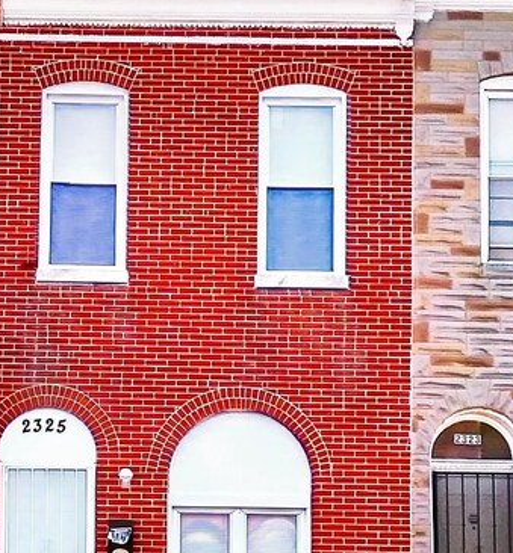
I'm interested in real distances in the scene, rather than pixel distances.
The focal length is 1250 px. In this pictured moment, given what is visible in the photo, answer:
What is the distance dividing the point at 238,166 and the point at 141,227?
108 cm

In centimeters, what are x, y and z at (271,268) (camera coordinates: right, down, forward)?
(14, -8, 1188)

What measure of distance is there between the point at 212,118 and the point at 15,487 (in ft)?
12.9

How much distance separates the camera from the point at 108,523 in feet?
37.3

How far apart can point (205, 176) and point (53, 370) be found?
2.32m

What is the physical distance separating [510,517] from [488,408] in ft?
3.53

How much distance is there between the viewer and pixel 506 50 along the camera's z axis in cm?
1212

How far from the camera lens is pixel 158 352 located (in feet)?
38.0

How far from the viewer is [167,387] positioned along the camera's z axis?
11.6 meters

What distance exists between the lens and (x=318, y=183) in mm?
12004

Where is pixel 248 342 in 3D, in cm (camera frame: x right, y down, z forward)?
(-7, 61, 1166)

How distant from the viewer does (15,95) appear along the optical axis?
38.7 ft

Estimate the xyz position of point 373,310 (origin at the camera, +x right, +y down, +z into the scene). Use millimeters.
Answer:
(1087, 319, 11766)

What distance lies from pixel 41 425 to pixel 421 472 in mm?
3539

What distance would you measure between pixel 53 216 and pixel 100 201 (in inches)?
18.4

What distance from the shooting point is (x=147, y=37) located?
39.3 ft

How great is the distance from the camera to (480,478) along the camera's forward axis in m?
11.9

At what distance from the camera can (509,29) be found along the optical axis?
1217 centimetres
